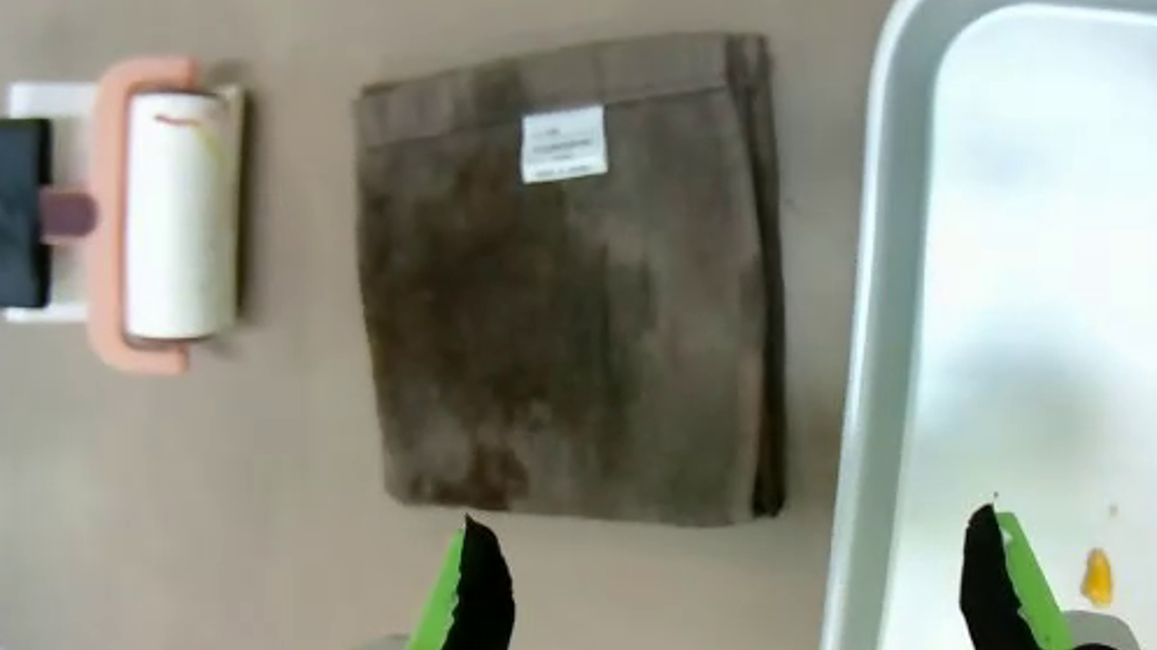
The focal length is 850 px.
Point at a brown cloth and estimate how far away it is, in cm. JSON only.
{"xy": [573, 278], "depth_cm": 28.6}
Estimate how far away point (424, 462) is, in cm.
31.0
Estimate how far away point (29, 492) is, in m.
0.450
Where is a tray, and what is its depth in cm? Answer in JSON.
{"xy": [1120, 292], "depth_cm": 23.9}
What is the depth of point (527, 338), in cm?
29.4
